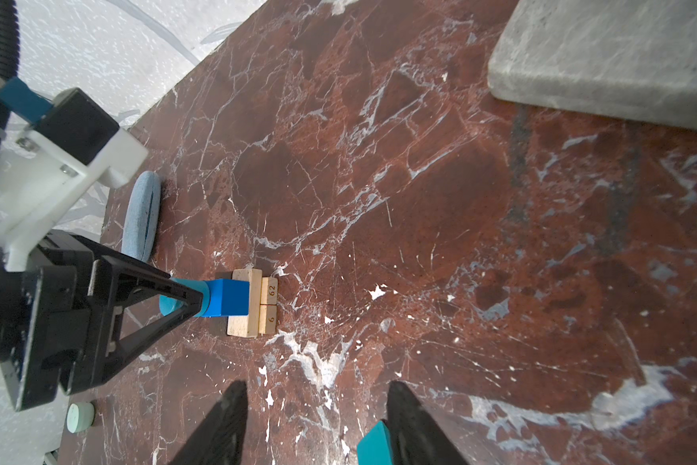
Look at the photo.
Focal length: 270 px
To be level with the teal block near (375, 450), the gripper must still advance 1.5 in.
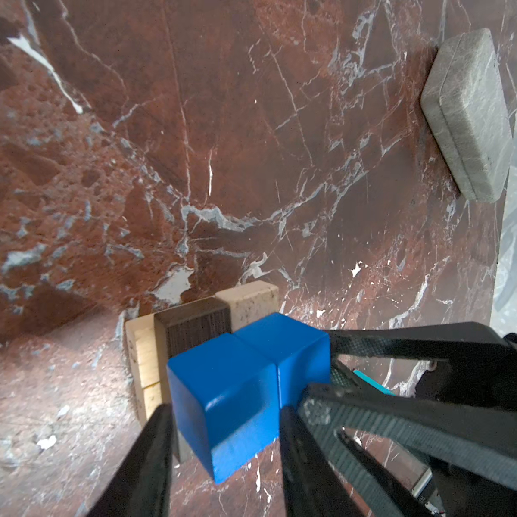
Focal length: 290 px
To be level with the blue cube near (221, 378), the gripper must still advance 0.4 in.
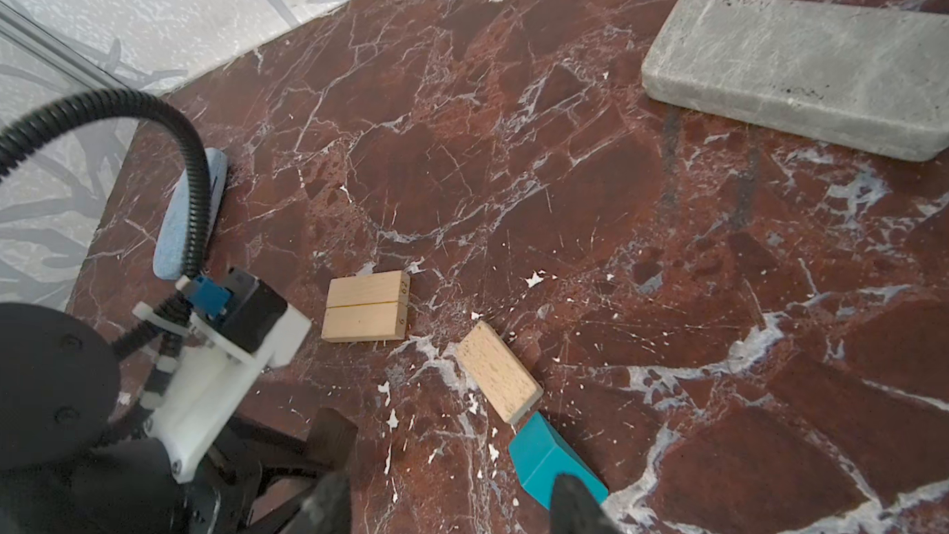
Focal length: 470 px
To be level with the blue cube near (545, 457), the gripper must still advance 4.5 in.
